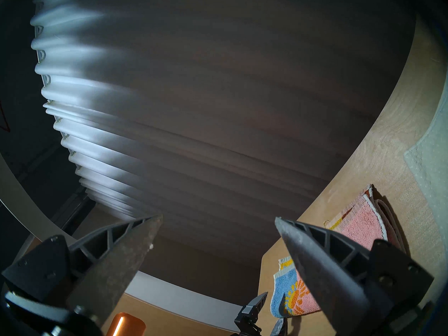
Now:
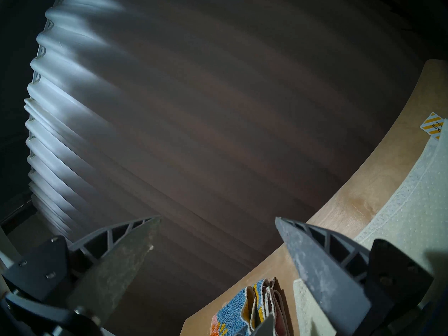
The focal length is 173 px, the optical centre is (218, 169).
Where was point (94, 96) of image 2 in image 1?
[108, 68]
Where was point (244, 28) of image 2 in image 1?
out of view
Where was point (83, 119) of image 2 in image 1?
[107, 96]
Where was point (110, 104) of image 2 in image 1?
[127, 68]
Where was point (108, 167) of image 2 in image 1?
[146, 134]
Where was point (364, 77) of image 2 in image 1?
out of view
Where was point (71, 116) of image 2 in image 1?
[94, 98]
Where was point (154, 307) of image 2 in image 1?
[224, 258]
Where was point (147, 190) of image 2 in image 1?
[190, 145]
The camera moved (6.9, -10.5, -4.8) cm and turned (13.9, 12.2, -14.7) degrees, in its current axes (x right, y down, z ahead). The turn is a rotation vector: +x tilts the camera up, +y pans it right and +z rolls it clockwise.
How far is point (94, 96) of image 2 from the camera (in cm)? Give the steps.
Match in image 1: (108, 68)
Lens distortion: too large to triangulate
Estimated depth ≈ 100.3 cm
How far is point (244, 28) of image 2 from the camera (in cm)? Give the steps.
Match in image 1: out of view, so can't triangulate
Estimated depth ≈ 67.3 cm
